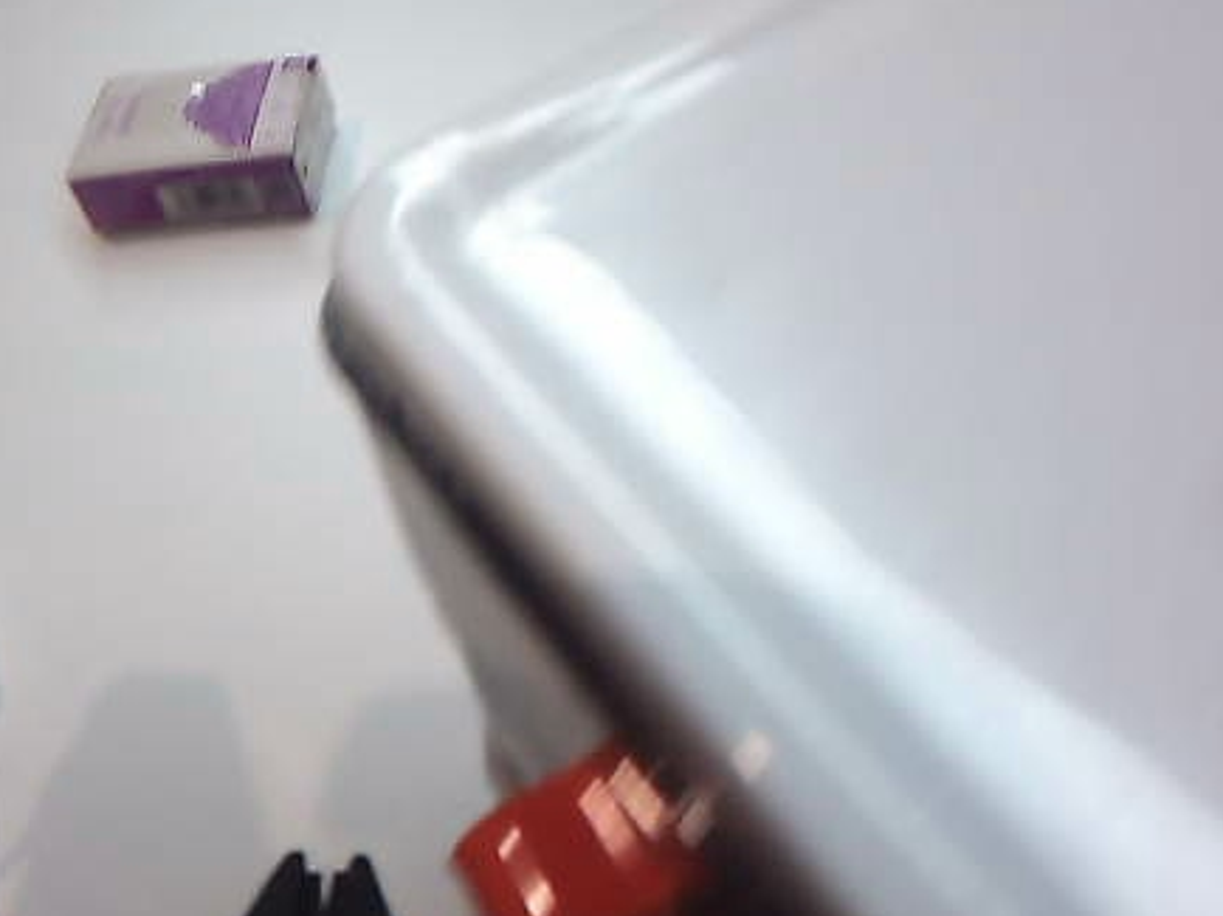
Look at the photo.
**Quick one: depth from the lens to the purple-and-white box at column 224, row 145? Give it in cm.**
39.8cm

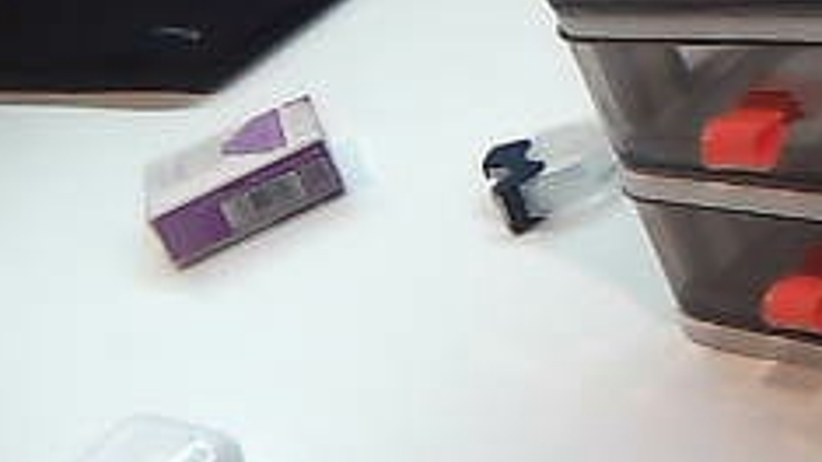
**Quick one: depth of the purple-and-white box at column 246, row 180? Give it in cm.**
62.4cm

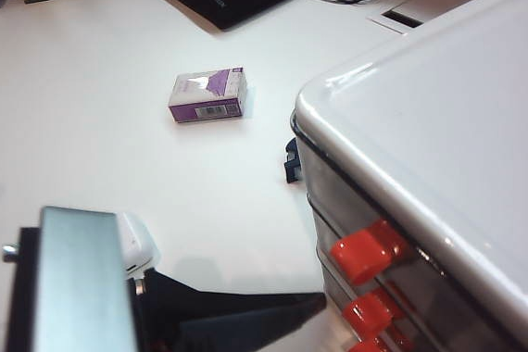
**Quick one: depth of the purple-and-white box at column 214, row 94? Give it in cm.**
43.0cm

